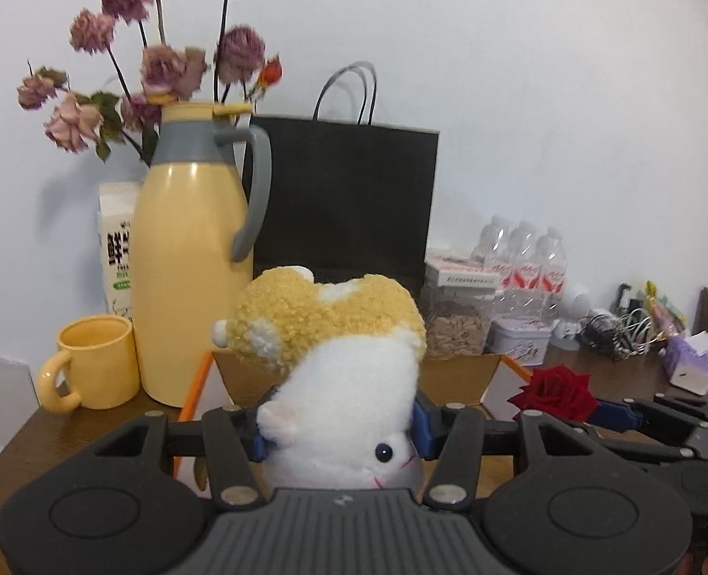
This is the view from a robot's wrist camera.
Of the cardboard box at (471, 375) and the plush hamster at (342, 375), the lower depth value goes to the plush hamster.
From the camera's viewpoint, the farther of the surface at (362, 393) and the surface at (512, 272) is the surface at (512, 272).
Of the surface at (178, 304) and the surface at (383, 133), the one sitting further away is the surface at (383, 133).
The vector from the cardboard box at (471, 375) to the surface at (512, 272) has a length of 268mm.
Between the surface at (245, 483) and the surface at (171, 392), the lens is nearest to the surface at (245, 483).
